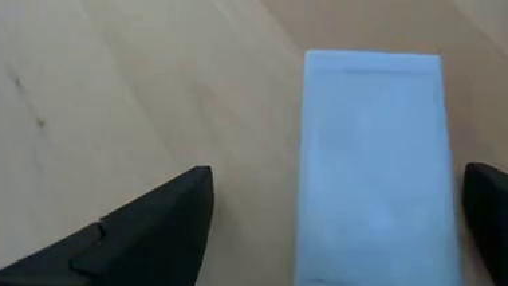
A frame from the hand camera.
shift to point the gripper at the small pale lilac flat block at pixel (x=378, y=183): 0.007 m right, 0.006 m up
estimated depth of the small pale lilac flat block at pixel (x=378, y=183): 0.098 m
